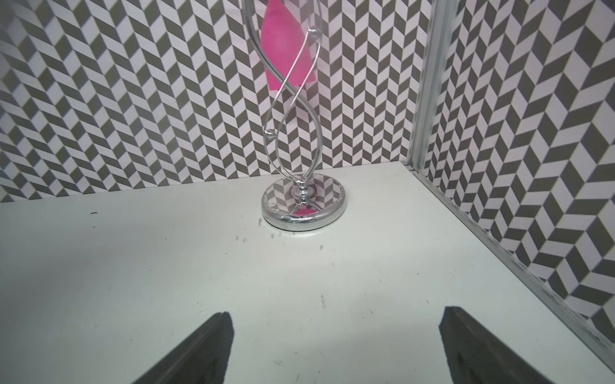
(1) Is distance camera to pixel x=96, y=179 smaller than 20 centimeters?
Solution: No
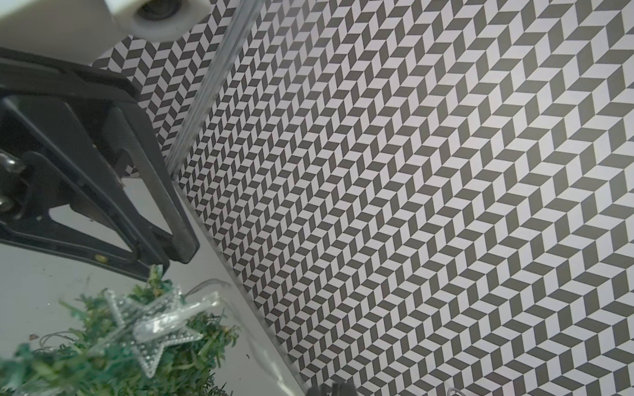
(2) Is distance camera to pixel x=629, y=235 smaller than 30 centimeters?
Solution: No
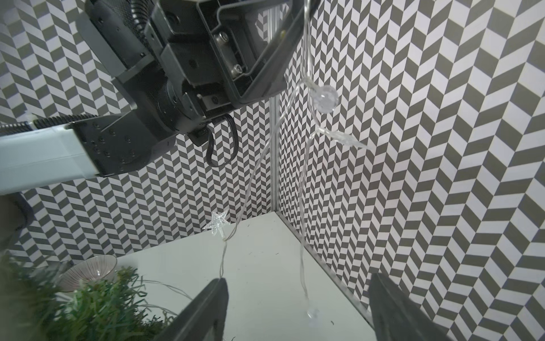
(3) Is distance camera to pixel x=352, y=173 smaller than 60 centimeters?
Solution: Yes
